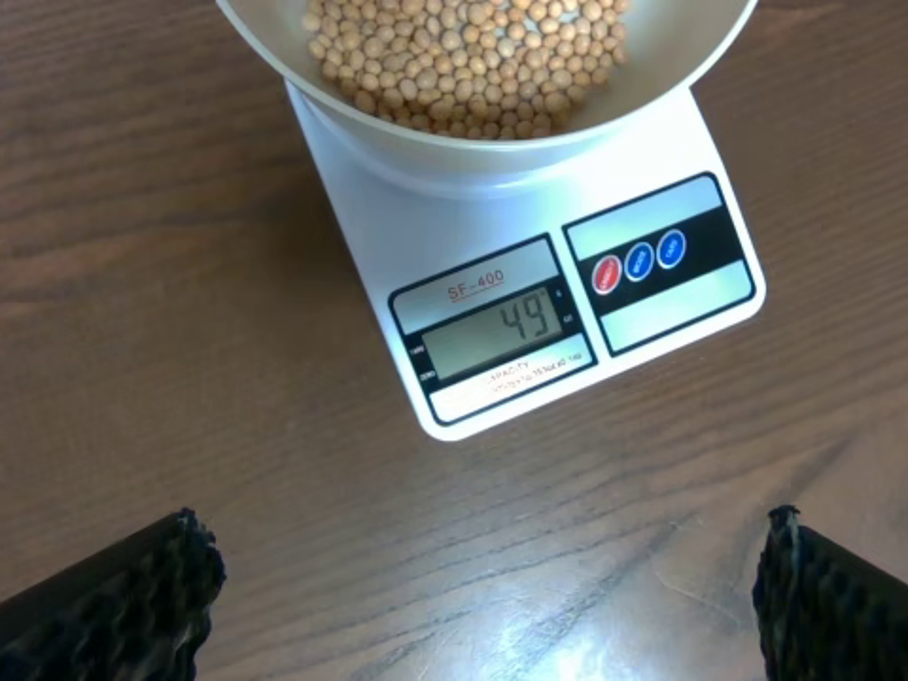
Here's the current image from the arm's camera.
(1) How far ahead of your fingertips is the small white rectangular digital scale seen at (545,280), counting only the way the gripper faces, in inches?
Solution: Around 6.3 inches
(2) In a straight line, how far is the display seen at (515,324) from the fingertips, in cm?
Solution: Around 15.4 centimeters
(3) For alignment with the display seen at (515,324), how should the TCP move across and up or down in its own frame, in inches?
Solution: Right 0.4 inches / down 1.1 inches
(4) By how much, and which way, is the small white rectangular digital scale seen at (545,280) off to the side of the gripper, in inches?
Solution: Right 0.9 inches
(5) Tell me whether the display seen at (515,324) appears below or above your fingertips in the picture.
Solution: Above
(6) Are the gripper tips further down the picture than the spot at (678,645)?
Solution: No
